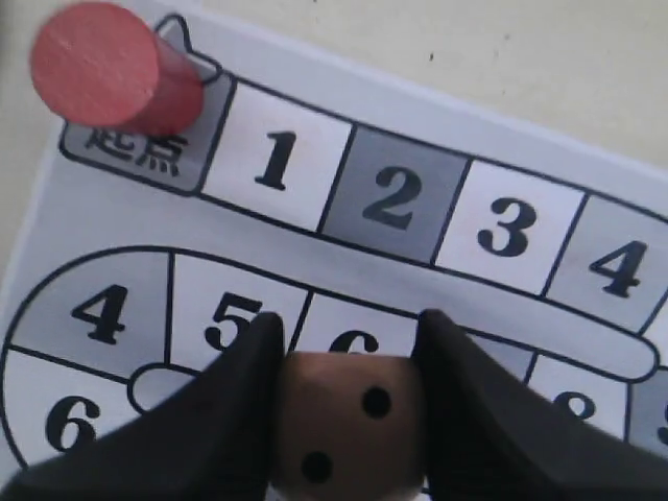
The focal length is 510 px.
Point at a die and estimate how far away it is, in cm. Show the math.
Pixel: (349, 419)
Endpoints: (277, 426), (424, 426)
Apparent span = 424 - 277 = 147 px
Actual span: about 3.0 cm
Depth = focal length * actual span / apparent span = 510 * 3.0 / 147 = 10.4 cm
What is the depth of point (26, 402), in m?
0.195
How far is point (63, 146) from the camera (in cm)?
18.9
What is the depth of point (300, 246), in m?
0.196
